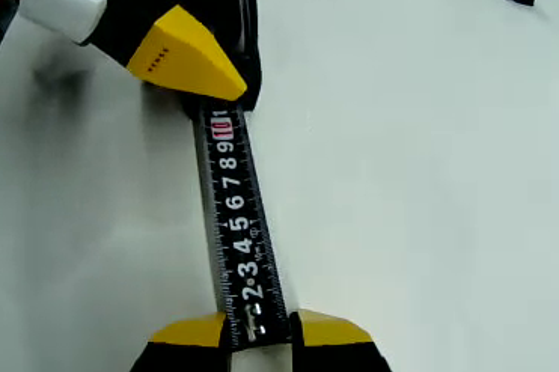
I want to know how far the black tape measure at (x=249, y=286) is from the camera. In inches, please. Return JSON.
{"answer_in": 4.7}

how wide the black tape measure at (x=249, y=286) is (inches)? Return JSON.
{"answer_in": 0.9}

